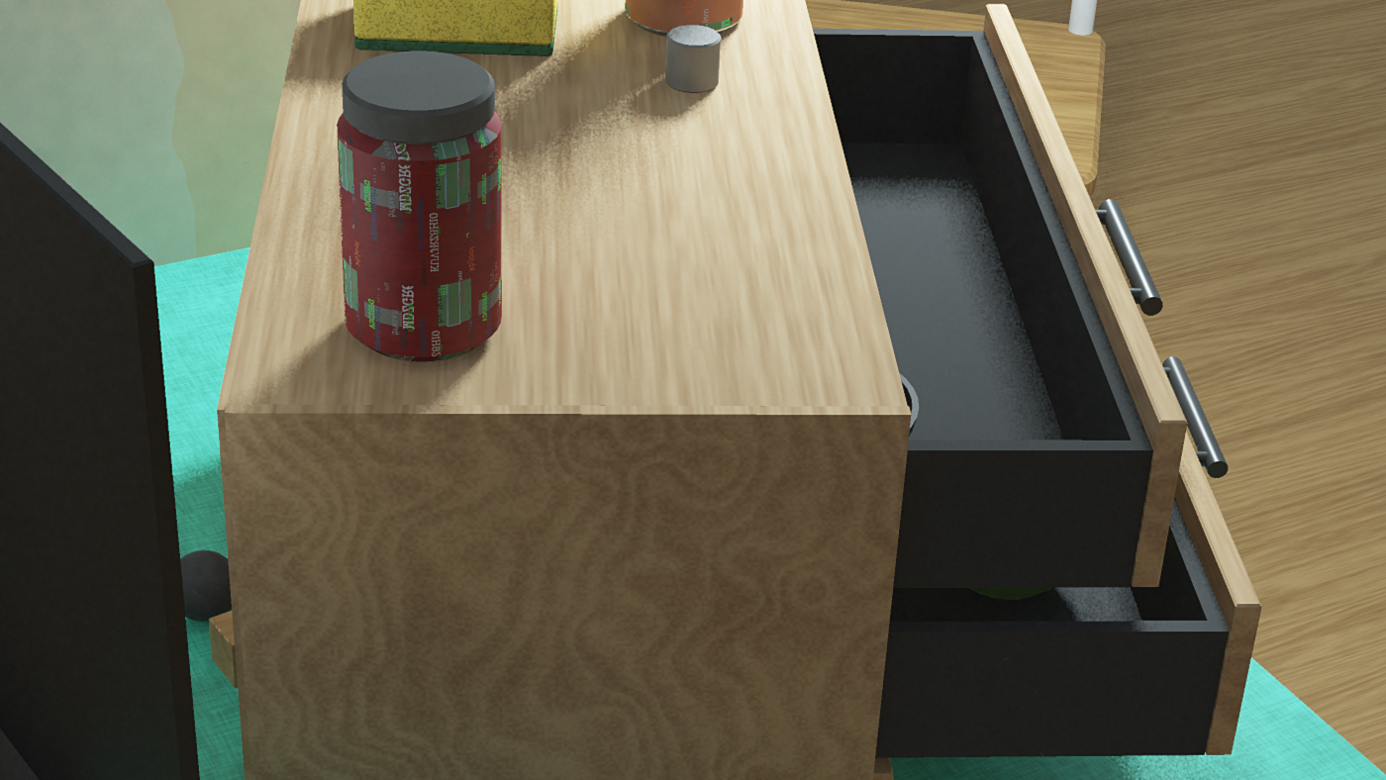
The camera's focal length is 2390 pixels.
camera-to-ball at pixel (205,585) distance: 1.32 m
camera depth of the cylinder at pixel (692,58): 1.24 m
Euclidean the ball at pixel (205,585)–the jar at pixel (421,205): 0.42 m
